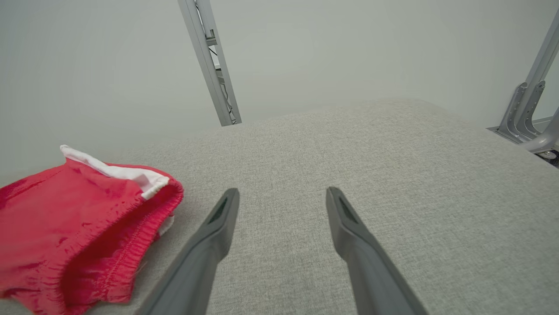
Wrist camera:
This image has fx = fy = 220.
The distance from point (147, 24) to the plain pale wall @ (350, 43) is 0.525 meters.
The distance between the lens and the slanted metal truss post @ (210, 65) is 0.591 meters.
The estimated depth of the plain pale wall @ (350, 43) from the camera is 0.589 meters.
